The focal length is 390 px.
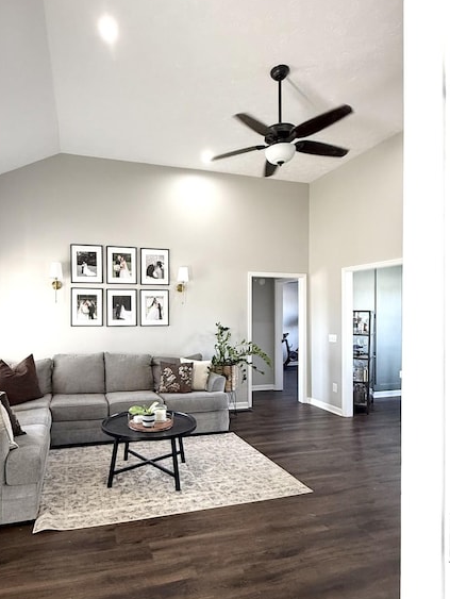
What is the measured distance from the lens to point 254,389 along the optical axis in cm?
733

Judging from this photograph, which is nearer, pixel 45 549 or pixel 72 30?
pixel 45 549

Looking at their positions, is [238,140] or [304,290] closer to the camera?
[238,140]

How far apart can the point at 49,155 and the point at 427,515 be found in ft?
18.0

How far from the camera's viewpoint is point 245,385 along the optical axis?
594cm

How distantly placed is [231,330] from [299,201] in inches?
91.2

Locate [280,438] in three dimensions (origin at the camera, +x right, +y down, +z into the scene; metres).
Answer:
(0.61, 1.60, 4.51)

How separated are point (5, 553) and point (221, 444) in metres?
2.45

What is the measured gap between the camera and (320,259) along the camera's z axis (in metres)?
6.19

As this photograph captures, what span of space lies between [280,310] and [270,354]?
882 millimetres

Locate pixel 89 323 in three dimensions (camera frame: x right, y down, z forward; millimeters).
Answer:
(-1836, 340, 5116)

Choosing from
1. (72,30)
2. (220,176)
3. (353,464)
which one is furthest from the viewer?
(220,176)

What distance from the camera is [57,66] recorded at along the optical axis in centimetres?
323

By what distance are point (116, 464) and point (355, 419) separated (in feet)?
10.9

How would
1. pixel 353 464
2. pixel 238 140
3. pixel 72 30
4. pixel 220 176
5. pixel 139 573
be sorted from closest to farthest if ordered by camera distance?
pixel 139 573 → pixel 72 30 → pixel 353 464 → pixel 238 140 → pixel 220 176

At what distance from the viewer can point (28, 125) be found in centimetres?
399

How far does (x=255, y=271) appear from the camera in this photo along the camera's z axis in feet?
20.2

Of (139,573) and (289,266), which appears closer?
(139,573)

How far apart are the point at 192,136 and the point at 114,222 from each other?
1.55m

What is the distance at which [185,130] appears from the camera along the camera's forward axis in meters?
4.51

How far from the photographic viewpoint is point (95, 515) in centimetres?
258

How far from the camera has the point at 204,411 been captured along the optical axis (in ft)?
15.2

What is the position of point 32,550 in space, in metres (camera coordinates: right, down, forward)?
(-1.16, 1.52, 2.18)
